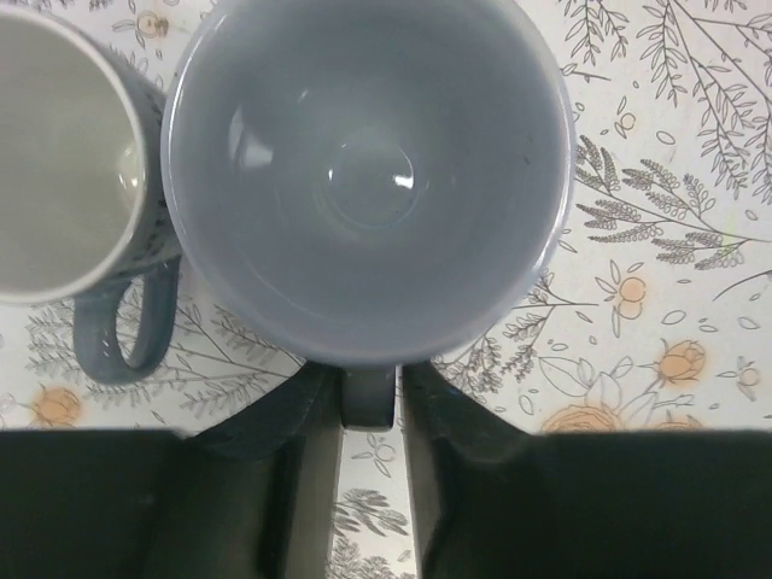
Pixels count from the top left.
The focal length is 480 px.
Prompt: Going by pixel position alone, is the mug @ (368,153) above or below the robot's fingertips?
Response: Above.

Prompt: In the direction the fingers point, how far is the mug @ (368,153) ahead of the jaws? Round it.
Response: 4 centimetres.

